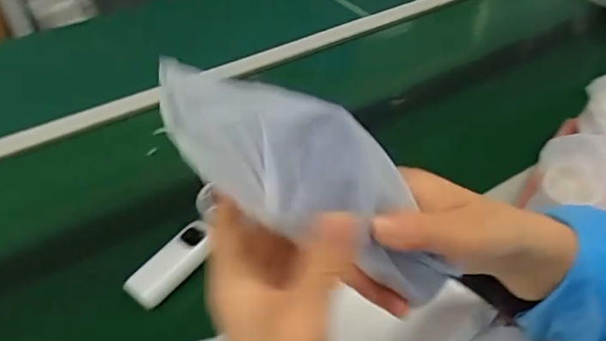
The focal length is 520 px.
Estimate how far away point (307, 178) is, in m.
0.229
